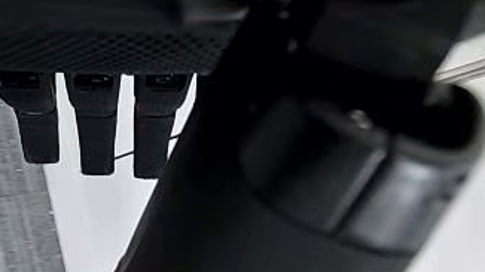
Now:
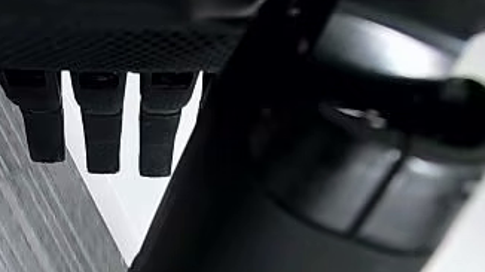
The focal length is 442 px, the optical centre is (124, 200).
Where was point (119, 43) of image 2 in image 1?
on the gripper
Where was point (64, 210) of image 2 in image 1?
[33, 241]
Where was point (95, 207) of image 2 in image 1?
[59, 246]
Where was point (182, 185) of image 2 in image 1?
on the gripper
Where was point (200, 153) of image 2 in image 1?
on the gripper
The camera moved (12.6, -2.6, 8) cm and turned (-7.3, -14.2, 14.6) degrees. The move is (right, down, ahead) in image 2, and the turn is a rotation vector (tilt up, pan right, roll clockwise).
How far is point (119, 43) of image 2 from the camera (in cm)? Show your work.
Match in image 1: it moves with the camera, so can't triangulate
Depth by eye ≈ 7.6 cm
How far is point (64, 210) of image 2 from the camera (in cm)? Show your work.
Match in image 1: (33, 241)
Lens distortion: small
Corrected for the turn = (33, 241) rotated by (7.3, 14.2, -14.6) degrees = (149, 192)
Parallax in x = 149 - 64 = 85 px
Pixels from centre = 149 - 124 = 25 px
Depth = (focal length * move right - pixels from centre * move ahead) / parallax = (442 * 12.6 - 25 * 8) / 85 = (5569.2 - 200) / 85 = 5369.2 / 85 = 63.2 cm
